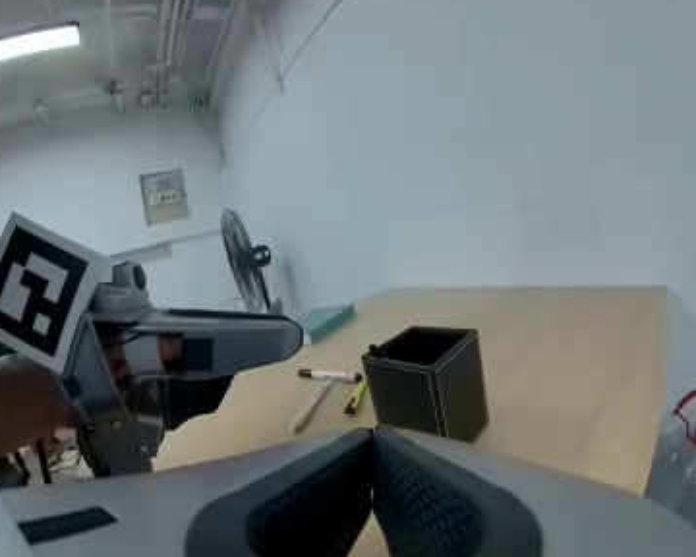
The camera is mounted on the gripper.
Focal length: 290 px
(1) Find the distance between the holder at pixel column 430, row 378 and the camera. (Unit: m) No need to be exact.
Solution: It's 0.22 metres away.
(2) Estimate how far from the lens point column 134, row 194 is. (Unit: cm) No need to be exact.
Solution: The camera is 266 centimetres from point column 134, row 194.
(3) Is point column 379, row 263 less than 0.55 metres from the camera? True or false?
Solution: false
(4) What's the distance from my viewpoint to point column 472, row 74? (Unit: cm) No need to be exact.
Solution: It's roughly 71 centimetres from the lens.
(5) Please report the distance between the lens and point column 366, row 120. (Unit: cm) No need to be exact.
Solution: Estimated at 113 centimetres.
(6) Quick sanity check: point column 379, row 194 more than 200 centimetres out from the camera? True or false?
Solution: false
